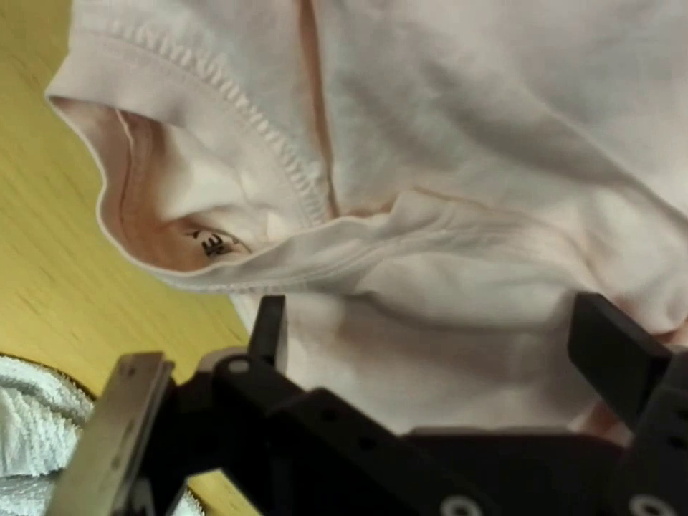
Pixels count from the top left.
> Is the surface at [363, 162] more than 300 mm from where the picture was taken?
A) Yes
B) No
B
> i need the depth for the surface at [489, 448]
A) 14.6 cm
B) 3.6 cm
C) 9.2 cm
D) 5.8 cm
C
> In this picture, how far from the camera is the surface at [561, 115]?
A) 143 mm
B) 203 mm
A
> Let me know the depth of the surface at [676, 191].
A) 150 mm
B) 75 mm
A
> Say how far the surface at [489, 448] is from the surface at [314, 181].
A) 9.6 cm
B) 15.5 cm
A
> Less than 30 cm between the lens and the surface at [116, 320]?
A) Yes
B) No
A
